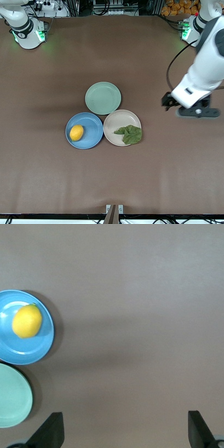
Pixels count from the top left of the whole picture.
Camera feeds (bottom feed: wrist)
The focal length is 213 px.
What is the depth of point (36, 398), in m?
0.623
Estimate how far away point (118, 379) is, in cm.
60.2
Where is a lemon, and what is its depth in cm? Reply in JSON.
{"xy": [27, 320], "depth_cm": 51.6}
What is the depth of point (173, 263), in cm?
53.1
